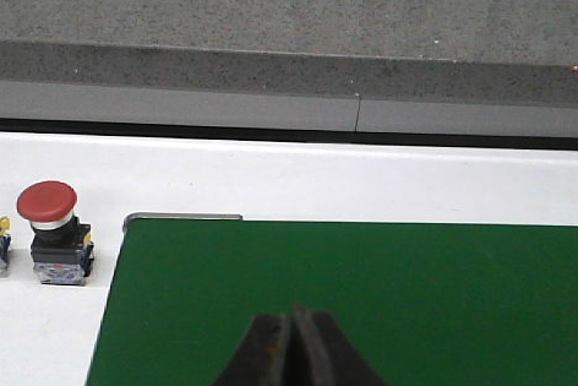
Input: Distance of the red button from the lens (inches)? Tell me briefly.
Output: 16 in from the camera.
